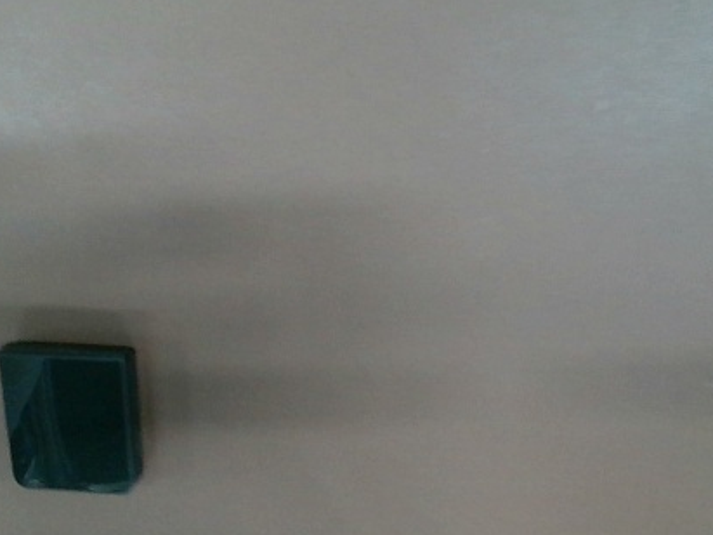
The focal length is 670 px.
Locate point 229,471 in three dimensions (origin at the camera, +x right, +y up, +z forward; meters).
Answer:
(-0.073, -0.117, 0.378)

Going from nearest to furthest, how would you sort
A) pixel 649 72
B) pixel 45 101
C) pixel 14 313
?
1. pixel 649 72
2. pixel 45 101
3. pixel 14 313

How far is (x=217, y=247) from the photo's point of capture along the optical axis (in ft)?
1.163

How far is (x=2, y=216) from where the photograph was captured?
36.3 cm

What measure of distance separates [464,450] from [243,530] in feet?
0.455

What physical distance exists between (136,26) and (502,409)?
26.9cm

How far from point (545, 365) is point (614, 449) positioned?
0.061 m

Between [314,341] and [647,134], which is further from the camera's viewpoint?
[314,341]

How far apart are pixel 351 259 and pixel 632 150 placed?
14.7 centimetres

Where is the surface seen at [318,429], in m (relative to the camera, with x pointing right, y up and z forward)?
(-0.021, -0.090, 0.368)

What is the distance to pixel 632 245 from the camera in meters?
0.332

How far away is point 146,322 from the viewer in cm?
36.6

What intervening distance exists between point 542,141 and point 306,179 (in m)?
0.117

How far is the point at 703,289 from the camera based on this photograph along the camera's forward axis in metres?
0.332

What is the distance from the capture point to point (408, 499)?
1.215 feet

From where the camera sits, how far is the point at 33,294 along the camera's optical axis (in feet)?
1.212

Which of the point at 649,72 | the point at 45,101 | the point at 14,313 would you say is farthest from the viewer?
the point at 14,313

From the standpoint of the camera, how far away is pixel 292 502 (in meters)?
0.378

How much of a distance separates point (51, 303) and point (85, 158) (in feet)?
0.269

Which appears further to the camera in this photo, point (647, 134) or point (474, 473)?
point (474, 473)

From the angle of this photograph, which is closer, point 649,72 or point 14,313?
point 649,72

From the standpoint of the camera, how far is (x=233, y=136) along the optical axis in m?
0.343

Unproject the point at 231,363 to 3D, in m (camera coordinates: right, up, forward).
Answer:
(-0.068, -0.053, 0.366)
